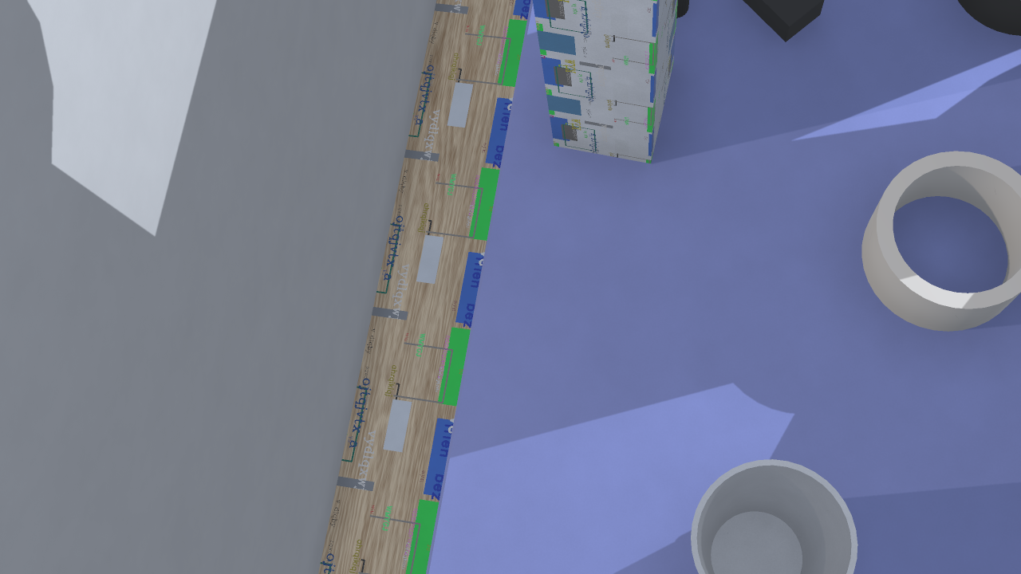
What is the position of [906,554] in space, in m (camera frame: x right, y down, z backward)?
(0.222, 0.150, -0.704)

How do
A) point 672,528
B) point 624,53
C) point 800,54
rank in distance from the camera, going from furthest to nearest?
point 800,54 → point 672,528 → point 624,53

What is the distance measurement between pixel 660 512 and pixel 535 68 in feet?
0.965

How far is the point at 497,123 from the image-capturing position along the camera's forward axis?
5.671ft

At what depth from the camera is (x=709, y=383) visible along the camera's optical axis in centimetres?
74.2

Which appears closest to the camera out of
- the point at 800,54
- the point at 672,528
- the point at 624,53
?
the point at 624,53

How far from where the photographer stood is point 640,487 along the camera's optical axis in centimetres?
72.8

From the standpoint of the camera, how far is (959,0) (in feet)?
2.617

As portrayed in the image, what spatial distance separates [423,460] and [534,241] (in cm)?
86.8

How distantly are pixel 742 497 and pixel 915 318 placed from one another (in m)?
0.154

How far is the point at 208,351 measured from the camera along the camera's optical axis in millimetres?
1101

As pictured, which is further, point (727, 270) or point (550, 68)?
point (727, 270)

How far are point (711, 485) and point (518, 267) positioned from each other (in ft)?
0.674

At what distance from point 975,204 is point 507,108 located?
1036 mm

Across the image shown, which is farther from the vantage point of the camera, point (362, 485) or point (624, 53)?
point (362, 485)

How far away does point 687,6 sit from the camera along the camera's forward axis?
0.807m

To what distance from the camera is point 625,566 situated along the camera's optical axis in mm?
716

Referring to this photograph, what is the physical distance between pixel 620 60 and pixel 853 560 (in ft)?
0.919

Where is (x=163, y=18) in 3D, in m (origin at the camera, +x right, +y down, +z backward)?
(-0.255, -0.197, -0.921)

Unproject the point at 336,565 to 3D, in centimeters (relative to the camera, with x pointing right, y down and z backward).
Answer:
(-21.8, 34.9, -157.2)

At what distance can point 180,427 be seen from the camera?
106.0 centimetres

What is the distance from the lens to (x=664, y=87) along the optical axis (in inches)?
30.04
